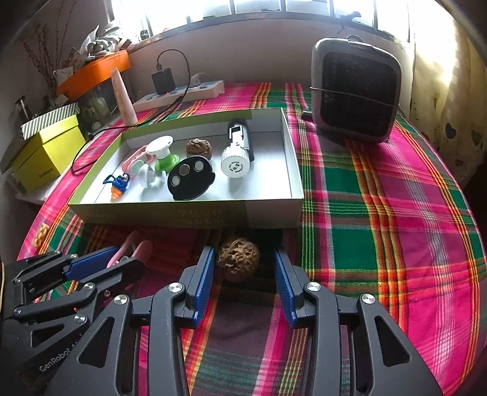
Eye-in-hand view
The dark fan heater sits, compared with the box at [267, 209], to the right in the photo.
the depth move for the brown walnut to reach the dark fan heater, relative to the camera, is farther
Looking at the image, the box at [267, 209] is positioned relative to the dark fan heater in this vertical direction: down.
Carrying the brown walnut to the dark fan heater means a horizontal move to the right in the frame.
